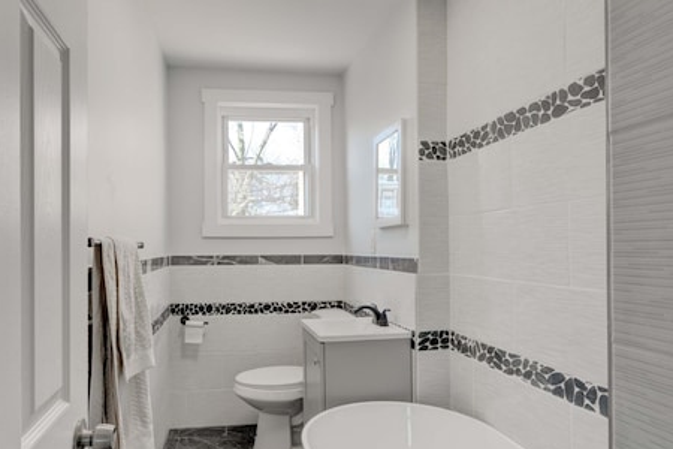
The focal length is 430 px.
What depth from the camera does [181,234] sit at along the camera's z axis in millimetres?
2930

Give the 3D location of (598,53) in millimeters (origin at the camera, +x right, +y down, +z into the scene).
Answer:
(715, -467, 1338)

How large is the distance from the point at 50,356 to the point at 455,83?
200 cm

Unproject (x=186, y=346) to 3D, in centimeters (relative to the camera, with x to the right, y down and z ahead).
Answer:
(-106, 86, 282)

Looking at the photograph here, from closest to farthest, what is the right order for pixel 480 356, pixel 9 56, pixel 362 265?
pixel 9 56 → pixel 480 356 → pixel 362 265

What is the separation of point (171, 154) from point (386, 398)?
2.16 metres

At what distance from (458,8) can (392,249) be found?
1.16 m

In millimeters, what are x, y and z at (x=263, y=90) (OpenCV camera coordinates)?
(-543, -963, 3147)

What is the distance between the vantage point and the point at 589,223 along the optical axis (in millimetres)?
1356

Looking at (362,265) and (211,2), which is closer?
(211,2)

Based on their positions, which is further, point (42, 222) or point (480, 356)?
point (480, 356)

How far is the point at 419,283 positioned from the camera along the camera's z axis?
6.72 ft

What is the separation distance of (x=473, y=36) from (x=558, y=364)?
1368 mm

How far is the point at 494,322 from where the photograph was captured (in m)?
1.77

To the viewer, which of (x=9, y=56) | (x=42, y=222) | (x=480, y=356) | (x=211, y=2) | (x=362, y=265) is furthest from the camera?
(x=362, y=265)

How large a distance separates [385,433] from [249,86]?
246 centimetres

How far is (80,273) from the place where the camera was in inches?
28.2

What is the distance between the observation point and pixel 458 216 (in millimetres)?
2044

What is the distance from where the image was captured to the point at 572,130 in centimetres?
144

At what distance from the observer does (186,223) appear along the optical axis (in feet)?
9.68

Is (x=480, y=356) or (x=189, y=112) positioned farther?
(x=189, y=112)

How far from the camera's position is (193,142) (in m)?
3.03

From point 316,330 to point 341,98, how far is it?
1.87 meters
